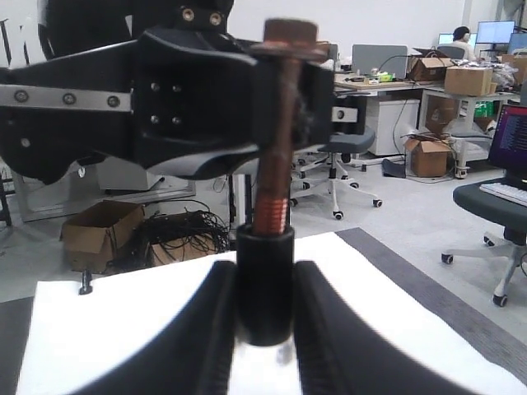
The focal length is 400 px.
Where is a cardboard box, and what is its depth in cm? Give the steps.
Position in the image: (429, 158)
Opposite edges: (425, 177), (428, 141)
Size in pixels = √((428 − 425)² + (177 − 141)²) = 36 px
Physical size ≈ 29.1 cm
Depth = focal length × physical size ÷ size in pixels = 400 × 29.1 ÷ 36 = 323.3 cm
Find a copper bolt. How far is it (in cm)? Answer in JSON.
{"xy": [290, 39], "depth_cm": 9.9}
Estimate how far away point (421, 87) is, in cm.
347.1
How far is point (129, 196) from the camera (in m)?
2.934
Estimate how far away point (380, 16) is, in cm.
466.1
